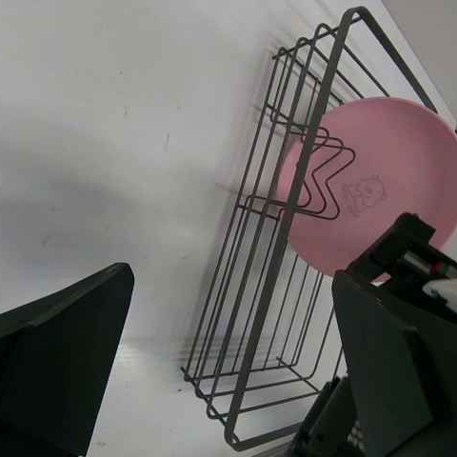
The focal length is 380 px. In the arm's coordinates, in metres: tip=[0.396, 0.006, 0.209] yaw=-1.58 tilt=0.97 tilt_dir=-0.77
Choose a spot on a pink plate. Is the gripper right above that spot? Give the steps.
Pink plate: pixel (409, 167)
Where the gripper would land: (56, 209)
Gap right in the image ≈ 0.302 m
Gap up in the image ≈ 0.026 m
Image right, in the arm's axes = (cos(yaw), sin(yaw)) = (cos(-1.58), sin(-1.58)) = (-0.009, -1.000)
Image up, in the arm's axes = (-sin(yaw), cos(yaw)) = (1.000, -0.009)
Move = gap right · image right + gap up · image up = 0.302 · (-0.009, -1.000) + 0.026 · (1.000, -0.009) = (0.023, -0.302) m
Target = tip + move = (0.396, 0.006) + (0.023, -0.302) = (0.419, -0.296) m
Length of the move = √(0.023² + (-0.302)²) = 0.303 m
Lined up (within 0.02 m)? 0.303 ≥ 0.02, so no
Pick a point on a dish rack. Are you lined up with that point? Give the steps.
Dish rack: pixel (266, 351)
Where the gripper would land: (56, 209)
Gap right in the image ≈ 0.246 m
Gap up in the image ≈ -0.229 m
Image right, in the arm's axes = (cos(yaw), sin(yaw)) = (cos(-1.58), sin(-1.58)) = (-0.009, -1.000)
Image up, in the arm's axes = (-sin(yaw), cos(yaw)) = (1.000, -0.009)
Move = gap right · image right + gap up · image up = 0.246 · (-0.009, -1.000) + (-0.229) · (1.000, -0.009) = (-0.231, -0.244) m
Target = tip + move = (0.396, 0.006) + (-0.231, -0.244) = (0.165, -0.238) m
Length of the move = √((-0.231)² + (-0.244)²) = 0.336 m
Lined up (within 0.02 m)? 0.336 ≥ 0.02, so no
